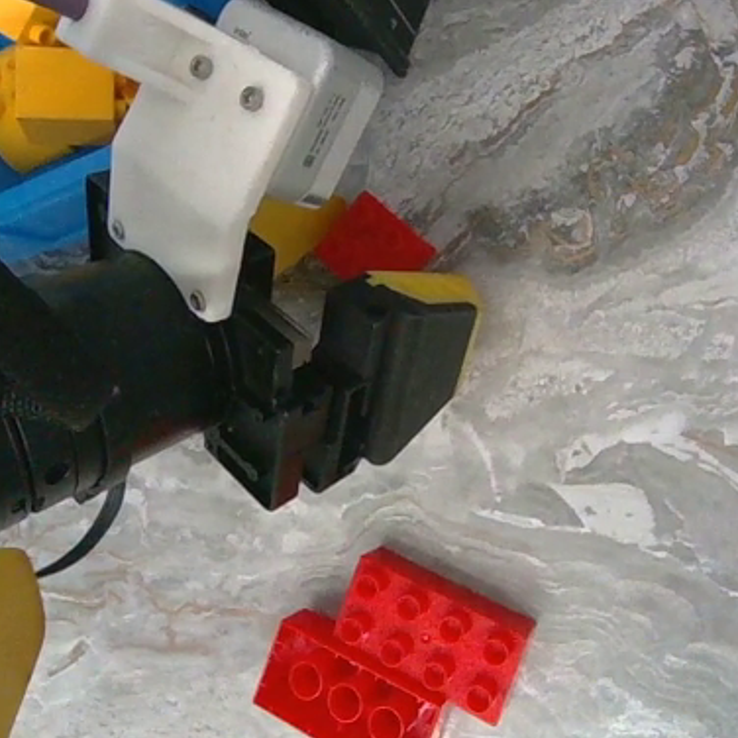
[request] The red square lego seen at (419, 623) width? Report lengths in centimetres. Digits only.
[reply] 3.3
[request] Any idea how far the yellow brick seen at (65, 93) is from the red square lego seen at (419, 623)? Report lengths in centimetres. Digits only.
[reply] 25.1
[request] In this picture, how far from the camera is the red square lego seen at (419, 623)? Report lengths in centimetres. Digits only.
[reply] 26.1
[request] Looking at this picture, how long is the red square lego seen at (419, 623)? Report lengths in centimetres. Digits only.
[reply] 6.3
